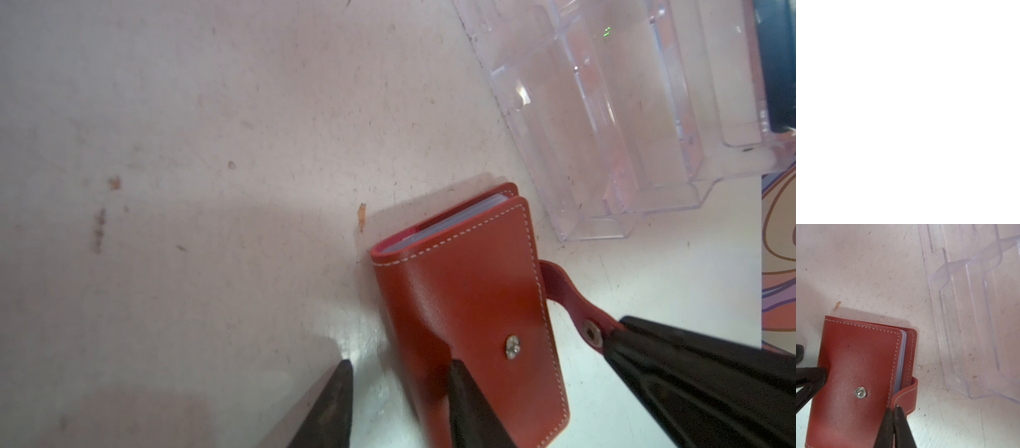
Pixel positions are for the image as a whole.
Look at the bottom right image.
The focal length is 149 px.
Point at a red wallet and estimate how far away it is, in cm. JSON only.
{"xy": [857, 382], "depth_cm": 11.9}
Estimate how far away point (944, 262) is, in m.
0.14
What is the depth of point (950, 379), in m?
0.14
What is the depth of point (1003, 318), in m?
0.14
